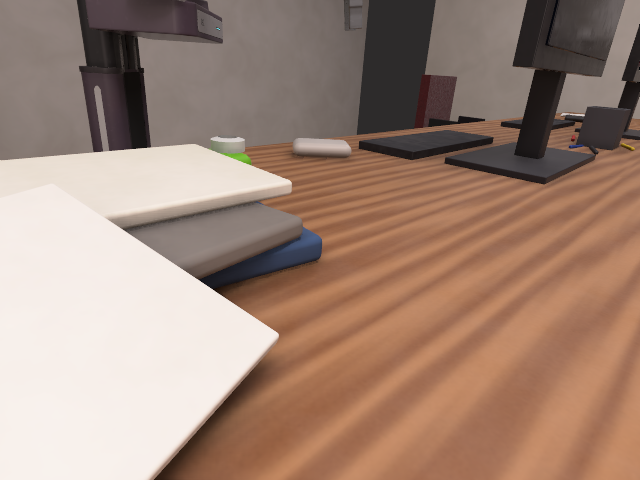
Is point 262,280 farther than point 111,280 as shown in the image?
Yes

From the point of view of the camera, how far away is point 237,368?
237 millimetres

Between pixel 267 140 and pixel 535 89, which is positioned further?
pixel 267 140

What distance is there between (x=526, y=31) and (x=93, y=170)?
2.471 ft

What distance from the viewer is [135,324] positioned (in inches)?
9.40

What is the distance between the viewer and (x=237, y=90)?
4.319 meters

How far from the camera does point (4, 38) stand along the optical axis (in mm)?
2845

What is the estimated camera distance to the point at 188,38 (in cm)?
118.3

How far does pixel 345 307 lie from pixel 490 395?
0.136 meters

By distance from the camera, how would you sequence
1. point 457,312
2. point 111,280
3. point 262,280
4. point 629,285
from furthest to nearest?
point 629,285 > point 262,280 > point 457,312 > point 111,280

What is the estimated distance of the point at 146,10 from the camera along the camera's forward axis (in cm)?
100.9

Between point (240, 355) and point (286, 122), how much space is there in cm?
495.2

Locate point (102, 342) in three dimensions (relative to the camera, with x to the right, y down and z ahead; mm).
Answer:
(-120, 56, 223)

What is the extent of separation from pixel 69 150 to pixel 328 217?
3.540m

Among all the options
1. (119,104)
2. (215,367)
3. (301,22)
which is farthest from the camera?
(301,22)

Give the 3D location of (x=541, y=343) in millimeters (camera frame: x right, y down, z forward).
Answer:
(180, 84, 330)

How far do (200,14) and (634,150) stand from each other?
1463mm

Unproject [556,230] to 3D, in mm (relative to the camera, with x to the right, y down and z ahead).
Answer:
(342, -14, 586)

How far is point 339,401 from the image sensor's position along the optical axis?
0.851 ft

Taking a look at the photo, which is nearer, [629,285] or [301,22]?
[629,285]

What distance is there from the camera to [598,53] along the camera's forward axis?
40.42 inches

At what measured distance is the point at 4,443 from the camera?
0.564 ft

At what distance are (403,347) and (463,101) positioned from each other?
4.861 meters
